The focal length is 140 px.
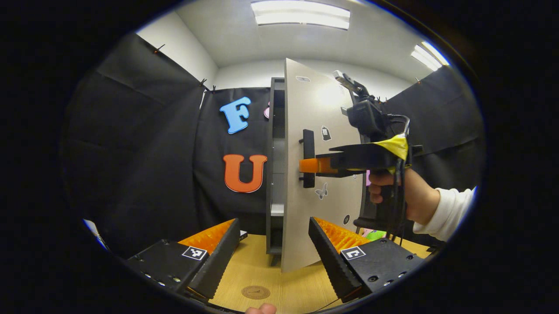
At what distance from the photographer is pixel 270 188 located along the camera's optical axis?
1.490ft

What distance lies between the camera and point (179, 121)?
760 mm

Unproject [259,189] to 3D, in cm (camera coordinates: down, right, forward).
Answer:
(21.7, -11.9, 84.5)

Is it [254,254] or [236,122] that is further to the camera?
[236,122]

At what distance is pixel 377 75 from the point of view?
4.867ft

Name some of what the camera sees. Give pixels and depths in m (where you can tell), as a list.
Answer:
- door (338,207)
- dark grey cabinet (276,174): 0.697 m
- round brown coaster (255,291)
- wooden table (301,288)

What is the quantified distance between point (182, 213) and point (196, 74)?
1.834 m

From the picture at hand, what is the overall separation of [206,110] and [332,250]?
1232 mm

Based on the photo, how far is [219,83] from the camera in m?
1.618

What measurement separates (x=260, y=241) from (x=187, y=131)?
3.172ft

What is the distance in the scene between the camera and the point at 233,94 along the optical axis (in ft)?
3.482

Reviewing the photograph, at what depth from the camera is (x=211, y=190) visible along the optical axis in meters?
0.855

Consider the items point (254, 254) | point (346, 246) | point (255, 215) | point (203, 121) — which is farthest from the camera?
point (203, 121)

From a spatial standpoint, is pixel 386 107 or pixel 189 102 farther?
pixel 386 107

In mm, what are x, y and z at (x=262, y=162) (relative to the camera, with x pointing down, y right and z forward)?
(33, -103, 889)

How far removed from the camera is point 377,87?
4.711 ft

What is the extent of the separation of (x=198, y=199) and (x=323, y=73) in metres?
2.224

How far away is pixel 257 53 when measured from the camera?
1.565 meters
